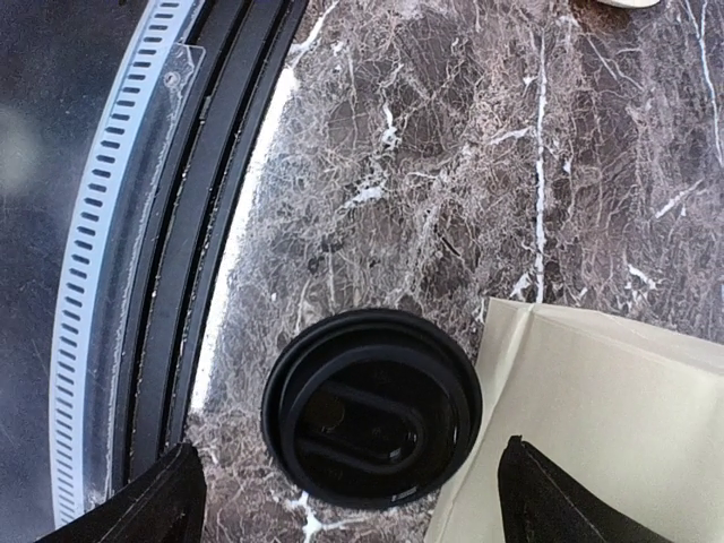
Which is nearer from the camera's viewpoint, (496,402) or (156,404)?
(496,402)

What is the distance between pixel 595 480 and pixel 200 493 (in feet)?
0.419

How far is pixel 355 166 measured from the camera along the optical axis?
24.6 cm

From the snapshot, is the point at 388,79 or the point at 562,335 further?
the point at 388,79

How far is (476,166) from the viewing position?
24.9cm

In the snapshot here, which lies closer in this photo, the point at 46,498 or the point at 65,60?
the point at 65,60

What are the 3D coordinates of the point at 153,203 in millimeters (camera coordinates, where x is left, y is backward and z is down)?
(137, -241, -48)

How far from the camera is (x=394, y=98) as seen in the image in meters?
0.244

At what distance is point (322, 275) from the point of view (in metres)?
0.249

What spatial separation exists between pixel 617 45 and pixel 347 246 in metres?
0.301

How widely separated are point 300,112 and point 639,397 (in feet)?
0.797

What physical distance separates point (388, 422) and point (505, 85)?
242 mm

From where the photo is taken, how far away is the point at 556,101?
0.248m

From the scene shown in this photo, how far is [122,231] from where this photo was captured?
9.45 inches

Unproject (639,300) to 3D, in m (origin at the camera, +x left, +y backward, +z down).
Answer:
(-0.238, -0.259, 0.023)

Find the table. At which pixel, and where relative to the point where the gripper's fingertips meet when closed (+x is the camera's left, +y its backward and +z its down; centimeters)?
[368, 249], offset (-1.0, -15.6, -6.7)

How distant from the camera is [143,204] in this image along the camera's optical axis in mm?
239

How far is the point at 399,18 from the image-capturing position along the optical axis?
0.240 metres
